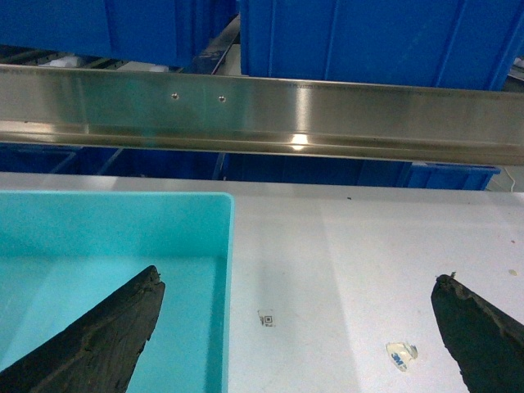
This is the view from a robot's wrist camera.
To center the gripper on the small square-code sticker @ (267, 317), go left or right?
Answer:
I'd say left.
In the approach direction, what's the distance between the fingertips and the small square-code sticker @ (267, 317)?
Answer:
Still 166mm.
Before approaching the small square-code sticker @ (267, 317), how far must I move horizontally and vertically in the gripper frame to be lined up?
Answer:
The gripper should go 13mm to the left and 212mm down.
